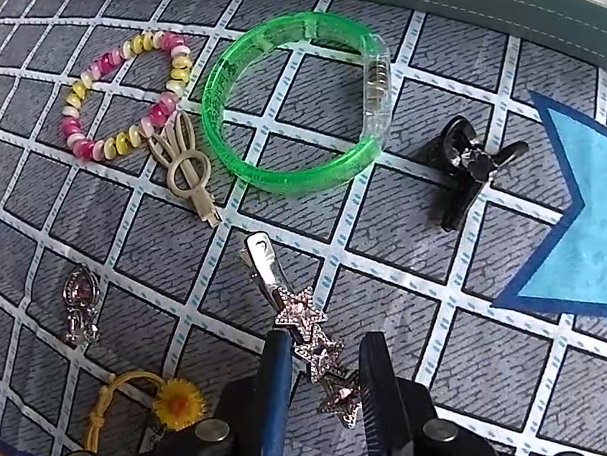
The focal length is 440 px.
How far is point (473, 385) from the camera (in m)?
0.14
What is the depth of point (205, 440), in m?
0.07
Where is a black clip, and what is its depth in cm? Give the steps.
Pixel: (455, 152)
Endpoints: (434, 140), (484, 185)
Size in pixels = sqrt((484 - 434)**2 + (185 - 140)**2) = 67 px
True size ~ 2.2 cm
Distance = focal length * true size / size in pixels = 440 * 2.2 / 67 = 14.4 cm
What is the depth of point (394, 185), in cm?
15.8
